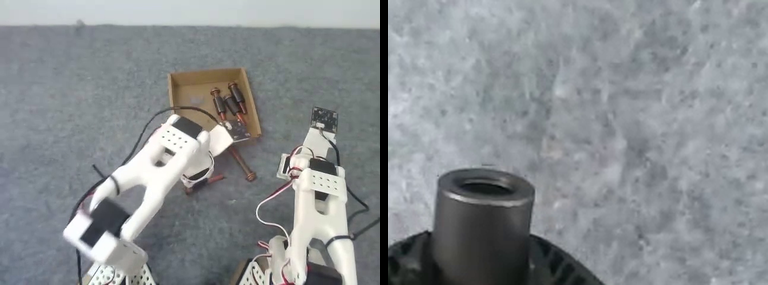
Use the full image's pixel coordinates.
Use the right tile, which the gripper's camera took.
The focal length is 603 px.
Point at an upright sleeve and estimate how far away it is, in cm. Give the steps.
Location: (479, 216)
Edges: (436, 265), (528, 271)
Size in the image = √((528 − 436)² + (271 − 265)²) = 92 px
Actual size ≈ 1.9 cm
Depth = focal length × actual size ÷ size in the image = 603 × 1.9 ÷ 92 = 12.5 cm
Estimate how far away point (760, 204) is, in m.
0.15
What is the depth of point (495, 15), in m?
0.15
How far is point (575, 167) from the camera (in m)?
0.15
